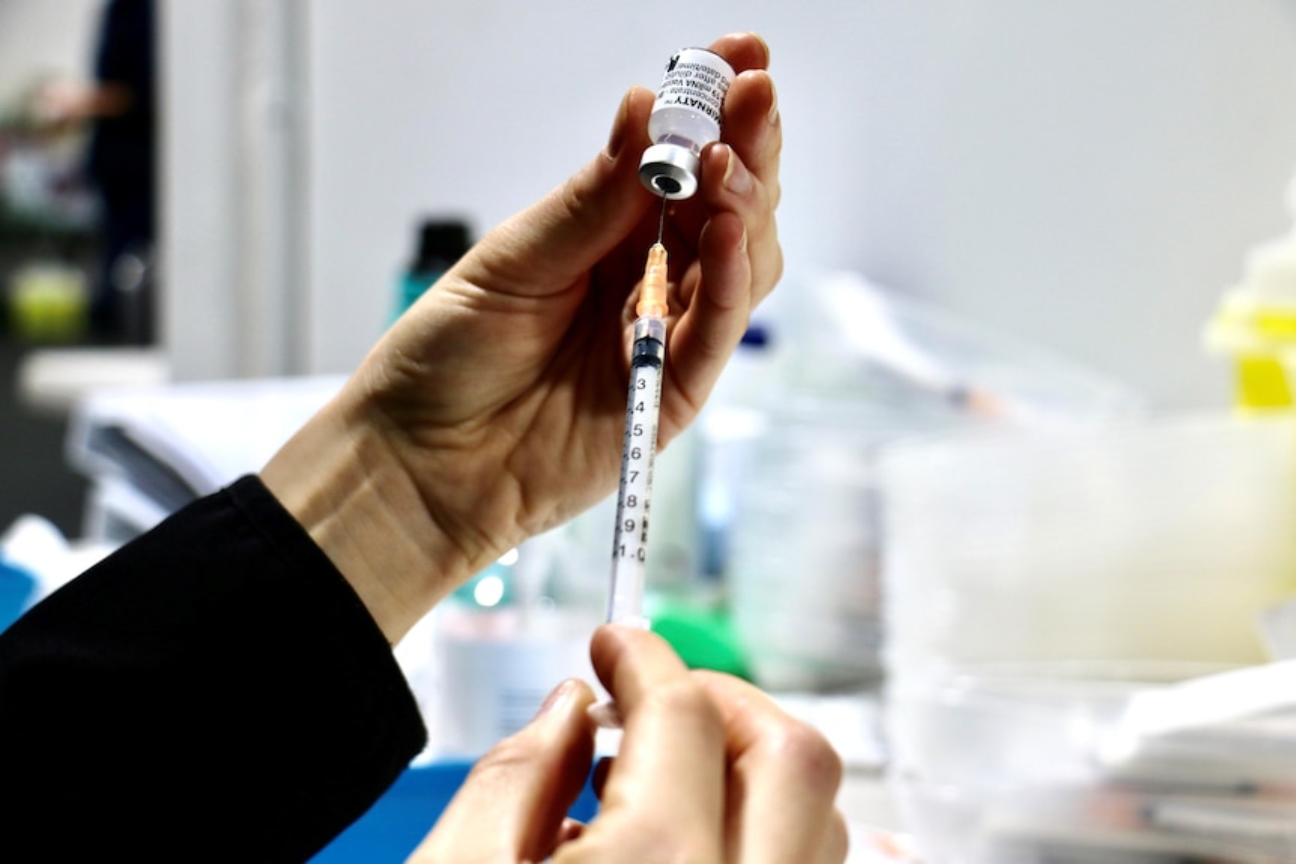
**Question:** how far away is the syringe from the camera in this shot
[A] 29 centimeters
[B] 139 centimeters
[C] 49 centimeters
[D] 83 centimeters
**Answer:** C

**Question:** Quick one: point (1116,613) or point (197,540), which is farther out from the camera?
[A] point (197,540)
[B] point (1116,613)
**Answer:** B

**Question:** At what distance from the camera does the vaccine vial near (684,120) appear?
[A] 24 centimeters
[B] 49 centimeters
[C] 34 centimeters
[D] 71 centimeters
**Answer:** B

**Question:** Estimate the camera's range to point (459,325).
[A] 31 centimeters
[B] 54 centimeters
**Answer:** B

**Question:** If you stretched a string from the vaccine vial near (684,120) straight to the syringe near (641,442), how long would it be?
[A] 8 centimeters
[B] 12 centimeters
**Answer:** A

**Question:** how far away is point (48,711) from the camera in this shot
[A] 128 centimeters
[B] 80 centimeters
[C] 50 centimeters
[D] 31 centimeters
**Answer:** C

